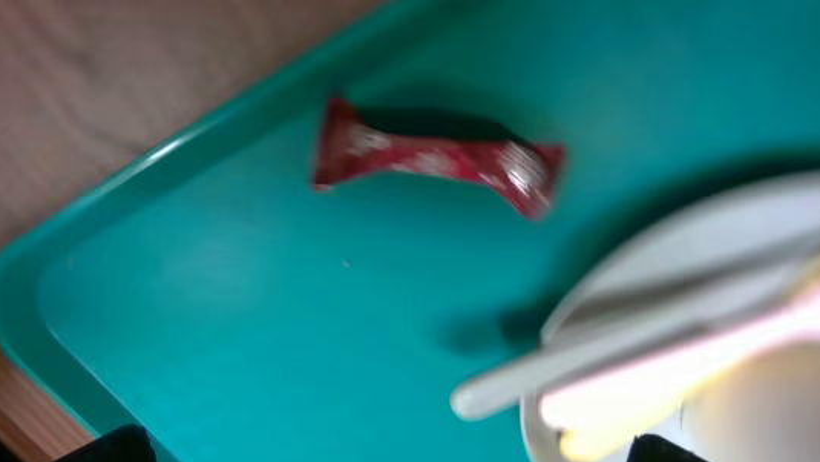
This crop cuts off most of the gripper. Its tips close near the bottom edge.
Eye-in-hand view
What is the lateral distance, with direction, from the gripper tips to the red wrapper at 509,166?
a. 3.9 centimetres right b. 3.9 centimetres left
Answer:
a. 3.9 centimetres right
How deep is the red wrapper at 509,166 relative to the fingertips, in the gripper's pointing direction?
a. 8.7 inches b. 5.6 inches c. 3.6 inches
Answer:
c. 3.6 inches
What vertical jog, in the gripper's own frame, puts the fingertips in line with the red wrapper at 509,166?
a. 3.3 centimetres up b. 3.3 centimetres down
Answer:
a. 3.3 centimetres up
